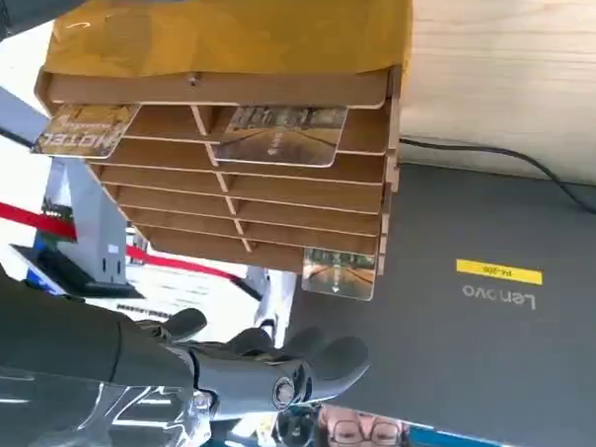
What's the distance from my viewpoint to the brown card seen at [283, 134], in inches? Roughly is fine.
8

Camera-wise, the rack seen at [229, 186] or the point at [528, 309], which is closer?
rack seen at [229, 186]

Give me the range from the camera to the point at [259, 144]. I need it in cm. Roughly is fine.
20

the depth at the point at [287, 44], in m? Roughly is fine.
0.21

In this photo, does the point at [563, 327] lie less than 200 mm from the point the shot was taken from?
no

